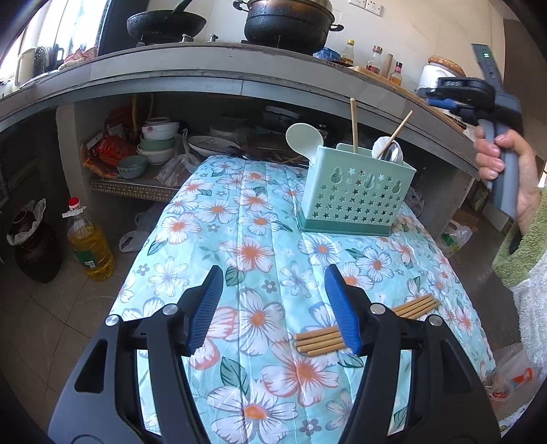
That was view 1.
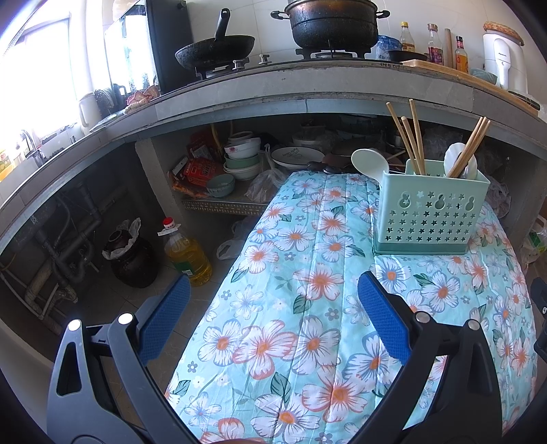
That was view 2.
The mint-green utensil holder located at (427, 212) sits 24.6 cm from the camera.
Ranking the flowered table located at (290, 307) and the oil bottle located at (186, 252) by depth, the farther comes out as the oil bottle.
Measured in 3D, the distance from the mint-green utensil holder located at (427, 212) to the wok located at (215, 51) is 70.5 cm.
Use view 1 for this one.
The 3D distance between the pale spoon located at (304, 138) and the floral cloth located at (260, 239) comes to 16.2 cm.
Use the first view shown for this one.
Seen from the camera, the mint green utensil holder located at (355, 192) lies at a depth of 31.4 cm.
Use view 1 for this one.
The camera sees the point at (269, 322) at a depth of 18.8 cm.
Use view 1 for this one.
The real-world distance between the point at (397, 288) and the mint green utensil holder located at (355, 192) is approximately 16.2 cm.
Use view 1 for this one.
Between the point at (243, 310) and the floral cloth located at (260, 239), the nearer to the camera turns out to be the point at (243, 310).
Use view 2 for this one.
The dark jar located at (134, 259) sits 79.7 cm from the camera.
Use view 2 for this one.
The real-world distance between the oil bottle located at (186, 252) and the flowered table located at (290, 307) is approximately 67.8 cm.
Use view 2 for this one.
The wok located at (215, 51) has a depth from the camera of 49.1 cm.
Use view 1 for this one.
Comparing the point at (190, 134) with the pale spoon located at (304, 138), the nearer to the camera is the pale spoon located at (304, 138).
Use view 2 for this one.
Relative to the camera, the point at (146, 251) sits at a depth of 87.6 cm.
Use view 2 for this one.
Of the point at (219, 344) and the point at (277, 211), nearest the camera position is the point at (219, 344).
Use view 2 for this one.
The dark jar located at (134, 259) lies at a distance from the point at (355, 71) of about 105.2 cm.
